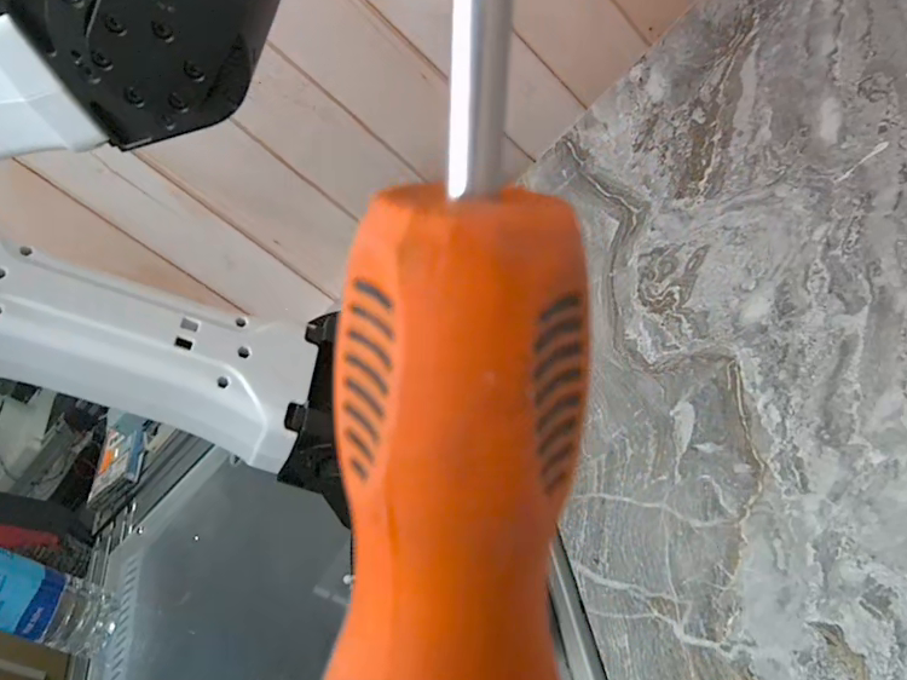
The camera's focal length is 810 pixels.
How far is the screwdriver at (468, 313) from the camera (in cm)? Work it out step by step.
Actual size ≈ 2.1 cm
Opposite edges: (342, 311), (587, 315)
Apparent size = √((587 − 342)² + (315 − 311)²) = 245 px
Depth = focal length × actual size / apparent size = 810 × 2.1 / 245 = 6.9 cm
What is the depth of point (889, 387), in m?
0.353
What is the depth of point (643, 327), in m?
0.479
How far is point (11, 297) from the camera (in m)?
0.381
